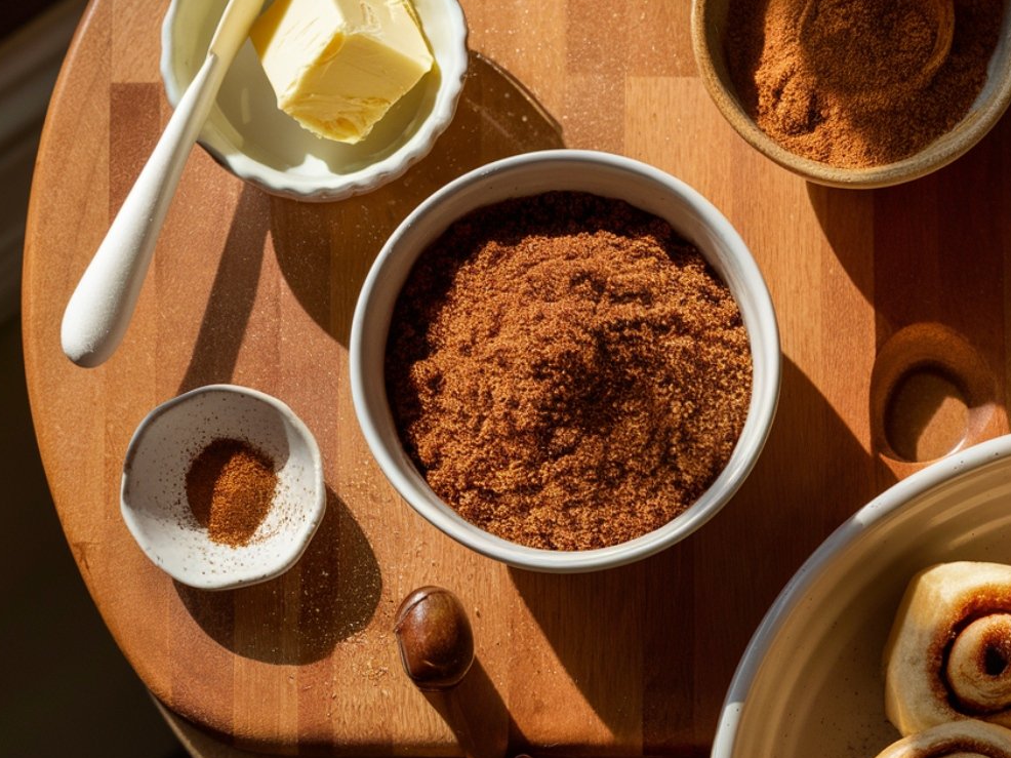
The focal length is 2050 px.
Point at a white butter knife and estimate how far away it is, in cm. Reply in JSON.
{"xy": [167, 156], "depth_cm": 62.5}
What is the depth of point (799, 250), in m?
0.65
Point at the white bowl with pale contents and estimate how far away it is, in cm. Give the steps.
Position in the image: (253, 94)
Edges: (170, 98), (466, 17)
Size in the image = √((466 - 170)² + (98 - 17)²) = 307 px
Real size ≈ 9.6 cm
Distance = focal length × real size / size in the image = 2050 × 9.6 / 307 = 64.1 cm
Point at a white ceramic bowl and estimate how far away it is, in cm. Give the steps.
Position in the image: (534, 183)
Edges: (353, 397), (759, 271)
Size in the image = √((759 - 353)² + (397 - 271)²) = 425 px
Real size ≈ 12.4 cm
Distance = focal length × real size / size in the image = 2050 × 12.4 / 425 = 59.8 cm
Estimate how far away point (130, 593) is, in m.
0.65
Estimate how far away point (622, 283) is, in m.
0.59
